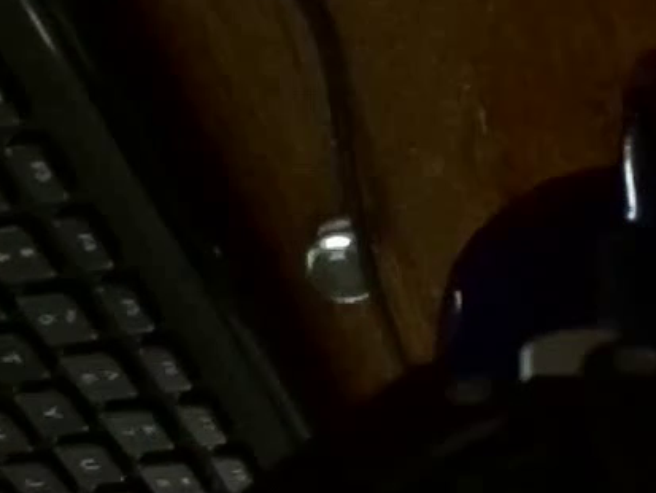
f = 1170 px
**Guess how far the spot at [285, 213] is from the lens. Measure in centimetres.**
28.0 centimeters.

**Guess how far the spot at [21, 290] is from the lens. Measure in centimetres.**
27.4 centimeters.

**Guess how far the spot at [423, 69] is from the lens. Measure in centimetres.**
25.0 centimeters.

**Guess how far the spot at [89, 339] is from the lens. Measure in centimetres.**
27.6 centimeters.

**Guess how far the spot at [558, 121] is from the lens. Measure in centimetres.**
25.3 centimeters.

